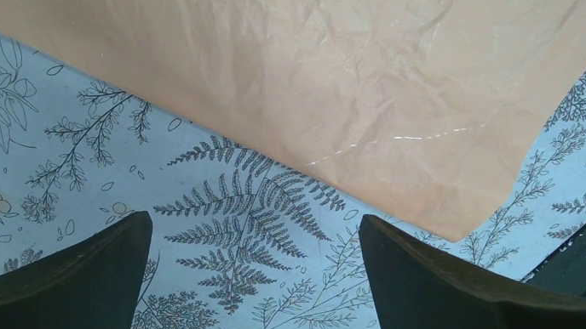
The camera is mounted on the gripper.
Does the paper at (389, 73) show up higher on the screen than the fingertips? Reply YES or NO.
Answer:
YES
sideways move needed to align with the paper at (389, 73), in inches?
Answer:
2.5 in to the right
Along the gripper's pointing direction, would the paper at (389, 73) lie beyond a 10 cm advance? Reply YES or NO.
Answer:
NO
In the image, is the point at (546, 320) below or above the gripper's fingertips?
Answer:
below
